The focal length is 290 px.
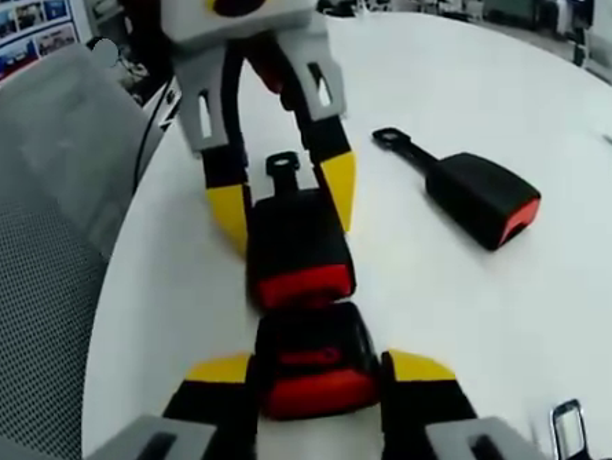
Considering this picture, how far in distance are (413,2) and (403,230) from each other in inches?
226.63

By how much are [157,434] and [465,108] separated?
37.9cm

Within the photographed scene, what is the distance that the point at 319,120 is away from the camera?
0.153 meters

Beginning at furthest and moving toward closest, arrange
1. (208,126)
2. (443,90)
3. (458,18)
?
(458,18), (443,90), (208,126)

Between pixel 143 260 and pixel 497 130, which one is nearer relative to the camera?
pixel 143 260

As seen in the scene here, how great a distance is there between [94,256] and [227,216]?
0.490 ft

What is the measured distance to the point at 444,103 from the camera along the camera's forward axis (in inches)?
11.67

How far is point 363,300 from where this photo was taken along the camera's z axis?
14.3cm

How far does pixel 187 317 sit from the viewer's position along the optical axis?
0.489ft

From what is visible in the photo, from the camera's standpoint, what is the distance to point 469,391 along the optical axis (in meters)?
0.101

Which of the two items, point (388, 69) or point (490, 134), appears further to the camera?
point (388, 69)

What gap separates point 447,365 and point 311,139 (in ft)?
0.446

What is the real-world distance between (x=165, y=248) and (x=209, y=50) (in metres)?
0.134

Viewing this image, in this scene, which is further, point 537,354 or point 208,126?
point 208,126

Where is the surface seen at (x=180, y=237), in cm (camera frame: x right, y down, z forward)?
(-9.0, 0.6, 19.5)

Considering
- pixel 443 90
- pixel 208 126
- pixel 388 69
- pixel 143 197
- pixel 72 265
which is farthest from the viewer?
pixel 388 69

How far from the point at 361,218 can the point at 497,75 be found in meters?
0.458

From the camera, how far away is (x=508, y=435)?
1.74 inches

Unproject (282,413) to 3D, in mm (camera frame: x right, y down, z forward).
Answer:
(-10, 74, 100)

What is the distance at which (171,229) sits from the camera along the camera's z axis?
0.664 feet

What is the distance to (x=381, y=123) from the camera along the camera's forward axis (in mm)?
271

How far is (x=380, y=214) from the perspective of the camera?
0.184 metres

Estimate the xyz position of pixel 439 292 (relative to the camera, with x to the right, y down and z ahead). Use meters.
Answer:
(0.070, 0.033, 0.139)
